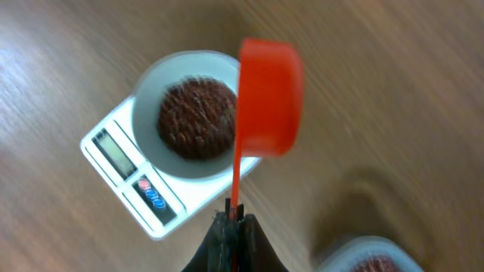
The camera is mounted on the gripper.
If I pad the canvas so the scale at column 162, row 199 ends up centred, which side needs no padding, left or right?
right
Does a rightward nudge carry the scale at column 162, row 199 away from the centre or toward the centre of the image?
toward the centre
